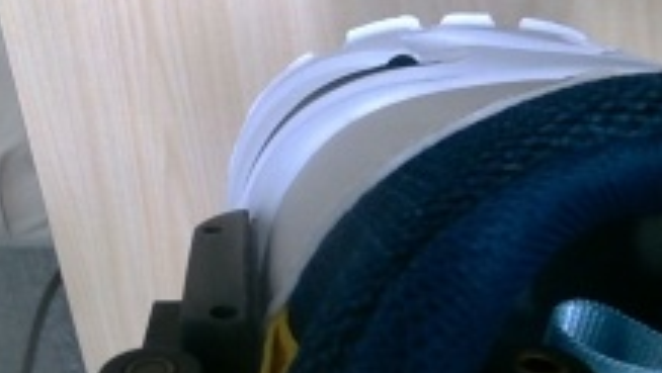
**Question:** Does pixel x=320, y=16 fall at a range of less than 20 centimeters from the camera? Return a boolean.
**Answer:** False

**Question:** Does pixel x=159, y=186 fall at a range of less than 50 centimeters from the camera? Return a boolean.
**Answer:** True

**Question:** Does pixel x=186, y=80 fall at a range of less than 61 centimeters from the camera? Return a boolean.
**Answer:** True

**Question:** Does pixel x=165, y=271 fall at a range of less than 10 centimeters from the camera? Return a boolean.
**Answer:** False

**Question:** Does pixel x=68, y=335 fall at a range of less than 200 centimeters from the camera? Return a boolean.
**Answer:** True

